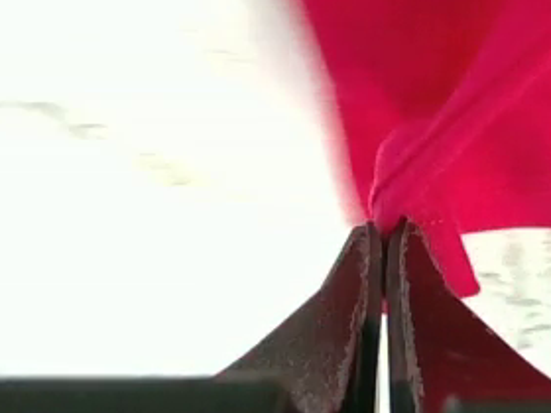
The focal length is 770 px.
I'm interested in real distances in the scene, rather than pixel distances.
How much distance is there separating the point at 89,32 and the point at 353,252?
0.399 ft

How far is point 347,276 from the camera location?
11.4cm

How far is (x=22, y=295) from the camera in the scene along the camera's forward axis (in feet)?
0.90

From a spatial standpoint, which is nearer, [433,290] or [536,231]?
[433,290]

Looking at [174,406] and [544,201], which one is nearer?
[174,406]

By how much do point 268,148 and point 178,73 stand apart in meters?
0.03

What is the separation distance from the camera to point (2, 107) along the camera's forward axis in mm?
231

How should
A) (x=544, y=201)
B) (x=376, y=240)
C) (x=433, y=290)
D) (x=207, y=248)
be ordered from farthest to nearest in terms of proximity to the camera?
(x=207, y=248), (x=544, y=201), (x=376, y=240), (x=433, y=290)

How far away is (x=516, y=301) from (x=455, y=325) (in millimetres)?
169

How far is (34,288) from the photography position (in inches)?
10.65

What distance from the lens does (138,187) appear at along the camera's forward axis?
0.24m

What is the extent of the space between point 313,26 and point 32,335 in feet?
0.50

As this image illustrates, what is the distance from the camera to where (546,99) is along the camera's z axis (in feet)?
0.66

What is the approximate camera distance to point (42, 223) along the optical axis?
254 millimetres

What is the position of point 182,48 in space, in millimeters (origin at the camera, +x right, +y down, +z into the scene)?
(-25, -43, 213)

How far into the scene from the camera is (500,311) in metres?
0.25

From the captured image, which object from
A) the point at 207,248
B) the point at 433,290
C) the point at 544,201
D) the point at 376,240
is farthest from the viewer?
the point at 207,248

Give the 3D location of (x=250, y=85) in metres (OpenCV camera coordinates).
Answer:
(-0.006, -0.034, 0.217)

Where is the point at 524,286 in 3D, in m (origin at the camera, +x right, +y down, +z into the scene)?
(0.082, 0.026, 0.247)

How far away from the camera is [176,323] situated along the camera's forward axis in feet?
0.90

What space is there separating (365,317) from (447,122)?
0.385ft

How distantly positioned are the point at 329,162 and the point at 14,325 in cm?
12.7
